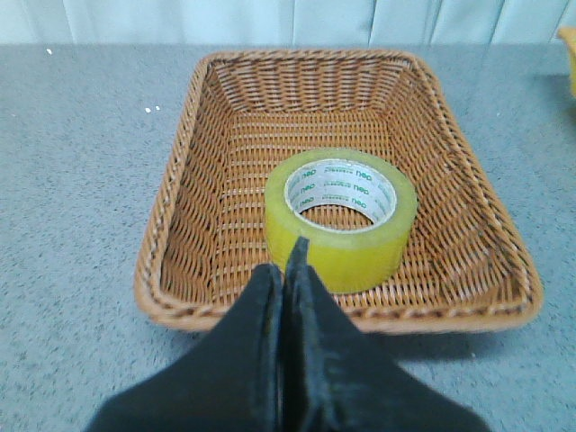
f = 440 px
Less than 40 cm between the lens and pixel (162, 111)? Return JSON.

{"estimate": false}

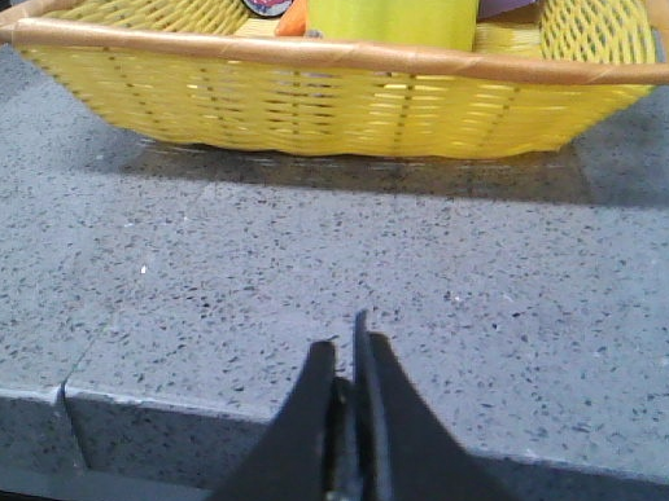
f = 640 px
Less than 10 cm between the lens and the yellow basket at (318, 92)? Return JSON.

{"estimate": false}

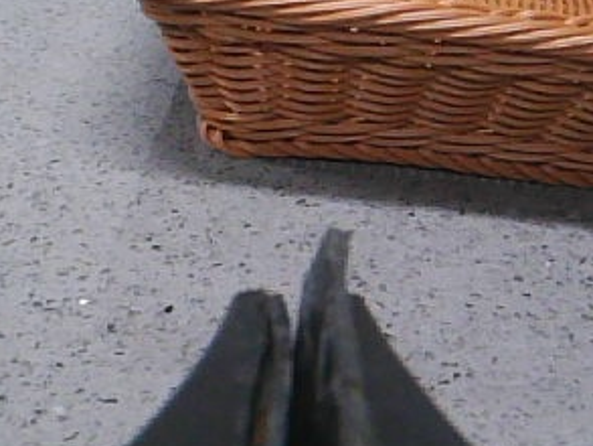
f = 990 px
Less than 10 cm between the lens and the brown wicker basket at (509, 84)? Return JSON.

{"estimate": false}

